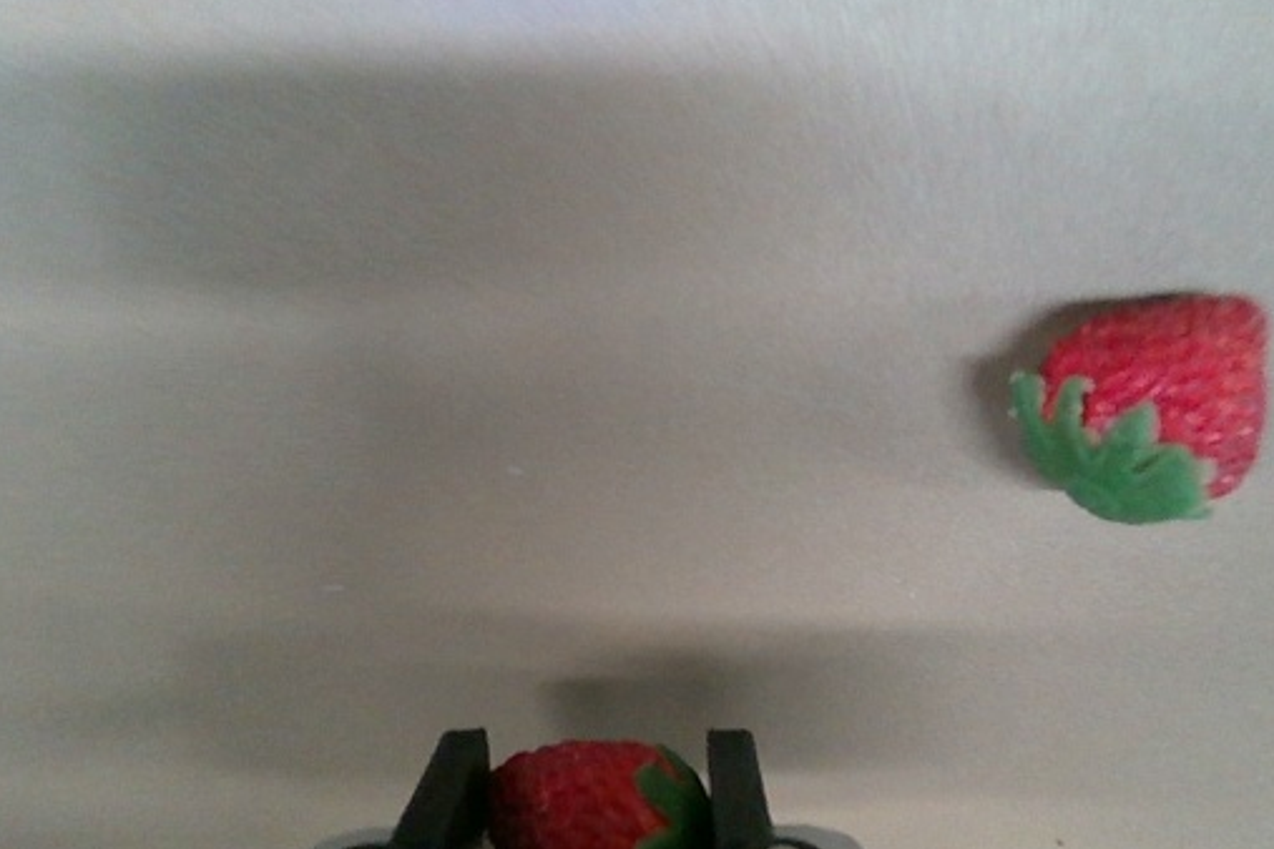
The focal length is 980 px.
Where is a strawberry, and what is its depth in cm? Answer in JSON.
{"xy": [1139, 413], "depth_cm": 12.4}
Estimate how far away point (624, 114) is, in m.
0.14
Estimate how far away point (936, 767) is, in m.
0.17
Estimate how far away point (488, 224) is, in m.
0.14
